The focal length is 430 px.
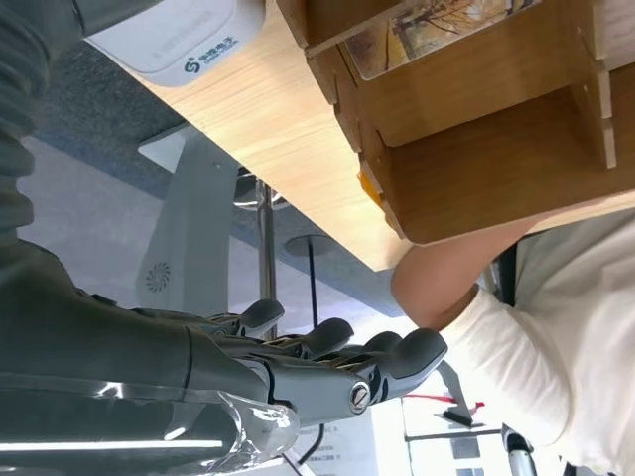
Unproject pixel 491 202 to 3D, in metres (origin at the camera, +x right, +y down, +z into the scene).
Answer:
(0.087, -0.017, 0.213)

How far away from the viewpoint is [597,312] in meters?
0.643

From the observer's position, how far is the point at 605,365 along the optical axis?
2.042ft

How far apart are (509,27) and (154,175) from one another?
6.012 ft

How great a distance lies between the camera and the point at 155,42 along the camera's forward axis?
232mm

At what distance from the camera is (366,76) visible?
21.9cm

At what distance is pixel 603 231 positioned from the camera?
2.302ft

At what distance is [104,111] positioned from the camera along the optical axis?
1446 millimetres

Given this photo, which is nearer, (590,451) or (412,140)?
(412,140)

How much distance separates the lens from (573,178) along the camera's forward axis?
0.198 metres

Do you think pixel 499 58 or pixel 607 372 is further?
pixel 607 372

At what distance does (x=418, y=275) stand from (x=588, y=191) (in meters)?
0.401

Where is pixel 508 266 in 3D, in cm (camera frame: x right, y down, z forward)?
(35.5, 5.3, 79.2)

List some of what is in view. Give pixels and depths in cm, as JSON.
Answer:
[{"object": "reader", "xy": [169, 30], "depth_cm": 22.7}, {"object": "box", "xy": [492, 130], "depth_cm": 22.6}]

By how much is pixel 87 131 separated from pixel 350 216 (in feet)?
4.604

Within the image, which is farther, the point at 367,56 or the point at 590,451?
the point at 590,451

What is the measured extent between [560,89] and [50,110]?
1624mm

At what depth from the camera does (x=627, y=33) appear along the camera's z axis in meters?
0.194
